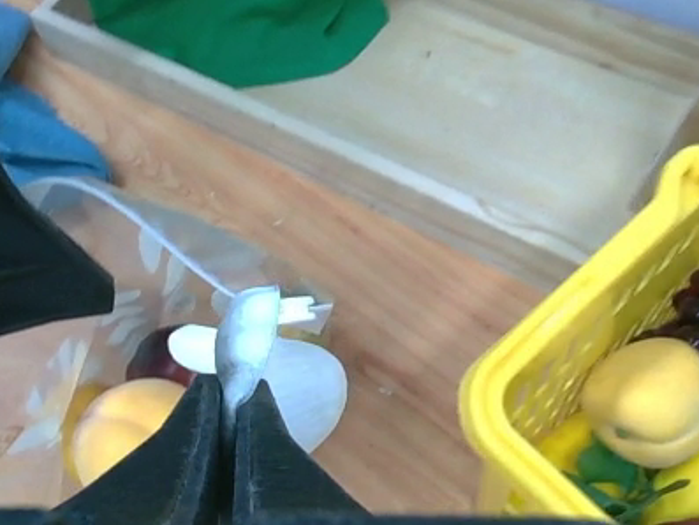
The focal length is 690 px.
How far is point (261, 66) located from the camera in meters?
0.628

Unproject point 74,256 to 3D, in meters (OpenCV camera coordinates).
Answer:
(-0.110, -0.003, 0.263)

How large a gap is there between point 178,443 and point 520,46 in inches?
24.05

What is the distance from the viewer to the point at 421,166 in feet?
1.911

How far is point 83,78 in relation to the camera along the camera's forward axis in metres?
0.642

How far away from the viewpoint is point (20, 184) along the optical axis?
1.651ft

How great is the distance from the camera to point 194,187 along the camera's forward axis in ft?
1.900

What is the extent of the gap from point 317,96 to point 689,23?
0.303 meters

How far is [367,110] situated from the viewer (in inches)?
24.11

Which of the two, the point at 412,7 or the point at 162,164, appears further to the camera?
the point at 412,7

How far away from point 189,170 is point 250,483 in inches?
20.79

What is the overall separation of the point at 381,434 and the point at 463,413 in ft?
0.796

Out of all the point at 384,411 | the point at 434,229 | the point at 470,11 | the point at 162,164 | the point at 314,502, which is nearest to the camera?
the point at 314,502

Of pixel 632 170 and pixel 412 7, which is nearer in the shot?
pixel 632 170

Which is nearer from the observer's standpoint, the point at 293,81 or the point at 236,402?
the point at 236,402

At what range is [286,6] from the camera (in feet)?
2.030

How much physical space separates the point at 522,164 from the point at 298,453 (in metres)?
0.516

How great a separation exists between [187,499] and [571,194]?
531 millimetres

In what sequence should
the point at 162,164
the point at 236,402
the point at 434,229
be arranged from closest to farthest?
the point at 236,402 < the point at 434,229 < the point at 162,164

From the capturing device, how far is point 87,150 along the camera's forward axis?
1.839ft

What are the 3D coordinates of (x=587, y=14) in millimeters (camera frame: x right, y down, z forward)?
(195, -205, 611)

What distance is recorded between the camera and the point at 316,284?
0.533m

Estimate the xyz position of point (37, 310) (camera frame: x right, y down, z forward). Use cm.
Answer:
(-12.3, 1.9, 25.7)
